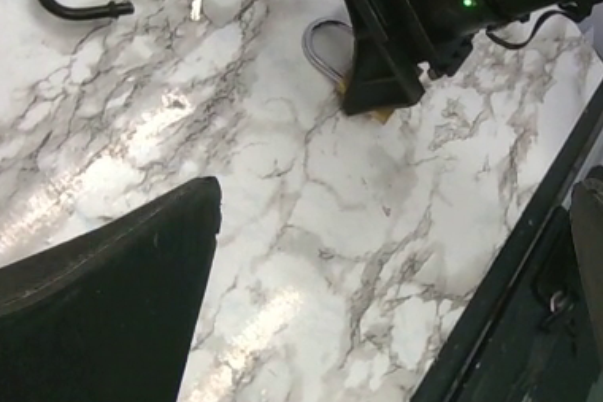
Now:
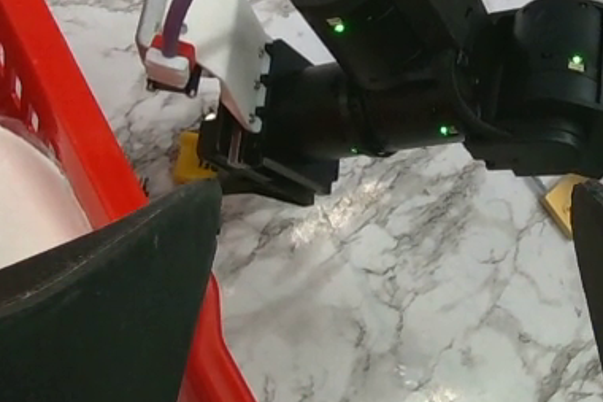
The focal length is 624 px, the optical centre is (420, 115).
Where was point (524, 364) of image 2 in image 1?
[329, 284]
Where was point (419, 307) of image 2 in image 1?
hidden
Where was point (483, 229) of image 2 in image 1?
[261, 137]
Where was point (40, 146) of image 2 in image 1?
out of view
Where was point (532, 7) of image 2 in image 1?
moved
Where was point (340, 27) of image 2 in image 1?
moved
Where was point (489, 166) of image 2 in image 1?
moved
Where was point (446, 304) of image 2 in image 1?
[223, 237]
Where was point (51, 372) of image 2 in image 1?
on the gripper
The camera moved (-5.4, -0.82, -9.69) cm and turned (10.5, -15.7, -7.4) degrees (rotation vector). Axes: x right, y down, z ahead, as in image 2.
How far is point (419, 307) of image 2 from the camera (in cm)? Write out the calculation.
In image 1: hidden, so can't triangulate
Depth ≈ 50.3 cm
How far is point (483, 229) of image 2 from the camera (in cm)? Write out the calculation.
In image 1: (261, 137)
Lens distortion: small
With the camera's turn undone = (261, 137) rotated by (-10.5, 15.7, 7.4) degrees = (425, 242)
Shift in x = 425 − 483 = -58 px
Pixels from centre = 425 − 420 = 5 px
Depth = (focal length × move right − pixels from centre × move ahead) / shift = (624 × (-5.4) − 5 × (-9.69)) / (-58) = (-3369.6 − (-48.45)) / (-58) = -3321.15 / (-58) = 57.3 cm
